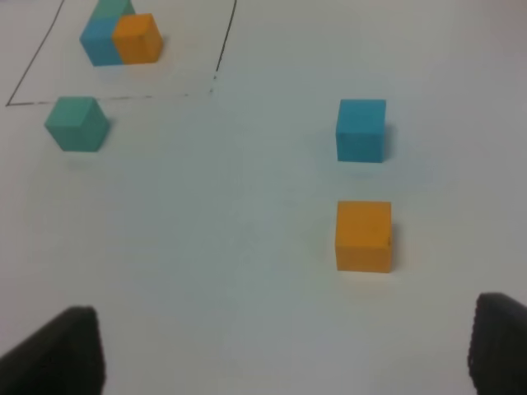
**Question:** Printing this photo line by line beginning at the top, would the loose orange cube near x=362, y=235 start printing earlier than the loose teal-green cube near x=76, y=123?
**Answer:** no

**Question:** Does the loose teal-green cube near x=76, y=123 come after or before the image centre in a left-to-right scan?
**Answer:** before

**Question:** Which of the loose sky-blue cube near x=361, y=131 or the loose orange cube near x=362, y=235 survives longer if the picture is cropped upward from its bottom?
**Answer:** the loose sky-blue cube

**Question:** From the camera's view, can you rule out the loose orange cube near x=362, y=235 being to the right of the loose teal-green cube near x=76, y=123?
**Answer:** no

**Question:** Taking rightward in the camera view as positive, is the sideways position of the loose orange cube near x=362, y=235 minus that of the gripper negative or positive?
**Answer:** positive

